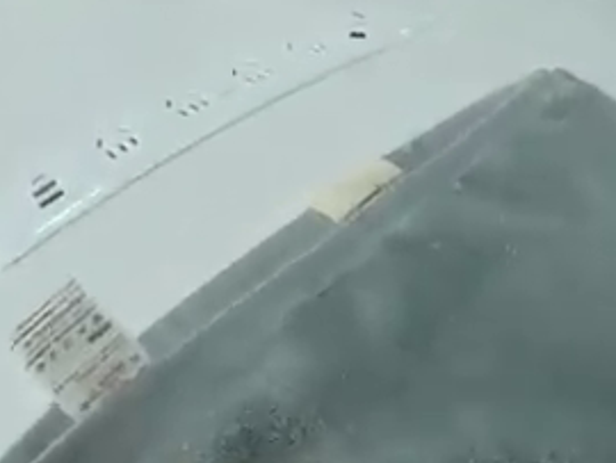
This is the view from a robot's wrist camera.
how far away is the spot at 503,12 from the camera in this shot
Give it in cm. Round it. Tell me briefly.
Answer:
Measured from the camera, the spot at 503,12 is 32cm away.
how far away is the spot at 505,128 from the camera in this shot
Give it in cm. Round it. Tell me briefly.
Answer:
Measured from the camera, the spot at 505,128 is 21cm away.
how far away is the spot at 281,83 from the camera in this shot
Give it in cm. Round it. Tell me briefly.
Answer:
Measured from the camera, the spot at 281,83 is 25cm away.
how far away is the spot at 446,87 from the camera in this shot
Give it in cm. Round it. Tell me briefly.
Answer:
Measured from the camera, the spot at 446,87 is 25cm away.
how far away is the spot at 578,71 from the camera in this shot
Give it in cm. Round it. Tell me briefly.
Answer:
Measured from the camera, the spot at 578,71 is 27cm away.
how far away is the spot at 242,131 from the camera in this shot
Give it in cm. Round it. Tell me briefly.
Answer:
Measured from the camera, the spot at 242,131 is 23cm away.
More than 5cm between the camera and the spot at 7,461?
Answer:
Yes
